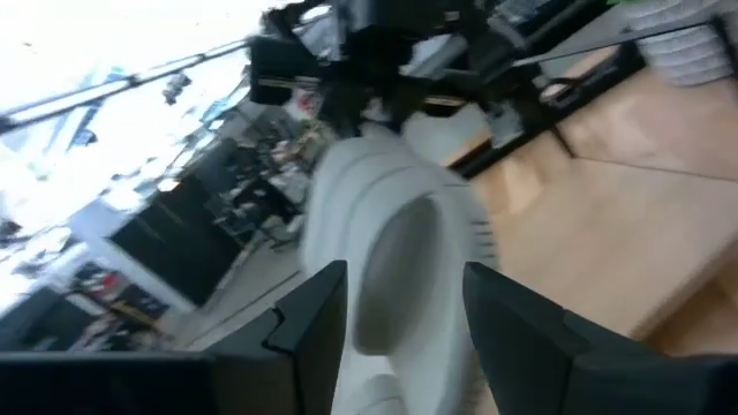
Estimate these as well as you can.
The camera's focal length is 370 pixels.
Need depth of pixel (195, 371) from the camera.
The depth is 3.5 centimeters.
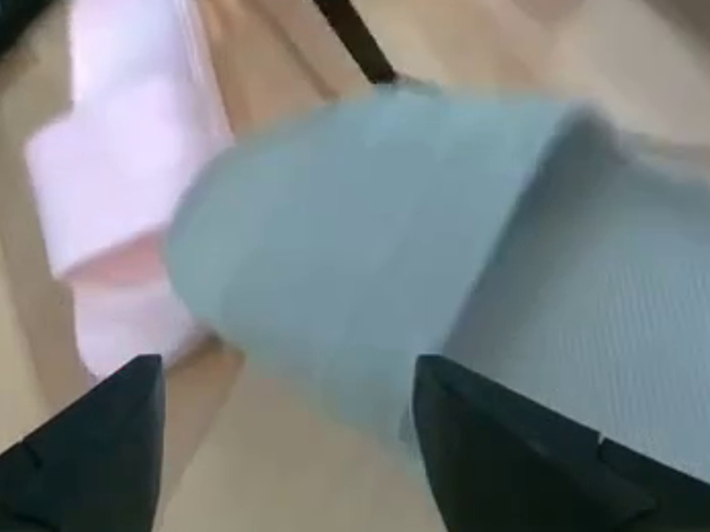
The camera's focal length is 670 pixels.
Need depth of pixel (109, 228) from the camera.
The depth is 28.8 centimeters.
